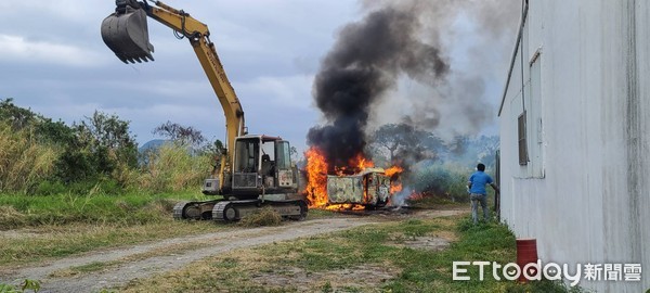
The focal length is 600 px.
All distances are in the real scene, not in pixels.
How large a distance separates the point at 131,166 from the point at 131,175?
4.38 ft

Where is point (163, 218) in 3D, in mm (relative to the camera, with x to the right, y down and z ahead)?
(-5176, 2302, 19047)

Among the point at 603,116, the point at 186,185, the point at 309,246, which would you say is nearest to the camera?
the point at 603,116

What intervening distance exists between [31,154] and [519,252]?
1888 centimetres

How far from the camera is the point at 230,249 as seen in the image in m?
12.7

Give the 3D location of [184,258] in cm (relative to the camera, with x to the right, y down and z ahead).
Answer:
(-266, 213, 1132)

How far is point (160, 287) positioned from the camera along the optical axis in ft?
26.8

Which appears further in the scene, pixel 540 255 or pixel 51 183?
pixel 51 183

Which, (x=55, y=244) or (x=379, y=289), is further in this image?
(x=55, y=244)

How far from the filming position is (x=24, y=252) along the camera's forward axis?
12055 millimetres

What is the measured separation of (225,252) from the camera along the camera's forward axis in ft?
39.5

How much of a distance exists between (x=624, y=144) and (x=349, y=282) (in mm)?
4637

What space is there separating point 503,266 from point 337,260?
2876 mm

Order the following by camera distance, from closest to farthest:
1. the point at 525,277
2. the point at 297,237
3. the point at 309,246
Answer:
the point at 525,277
the point at 309,246
the point at 297,237

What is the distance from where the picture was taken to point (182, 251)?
490 inches

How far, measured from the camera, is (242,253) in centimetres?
1155

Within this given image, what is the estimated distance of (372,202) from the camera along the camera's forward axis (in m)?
26.8

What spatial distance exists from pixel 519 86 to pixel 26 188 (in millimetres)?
16685

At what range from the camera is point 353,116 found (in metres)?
32.6

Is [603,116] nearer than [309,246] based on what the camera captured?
Yes

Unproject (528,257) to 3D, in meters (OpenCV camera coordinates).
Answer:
(2.69, 1.47, 7.90)

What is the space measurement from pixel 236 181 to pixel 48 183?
6.84 meters

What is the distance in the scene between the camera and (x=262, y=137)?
19.5m
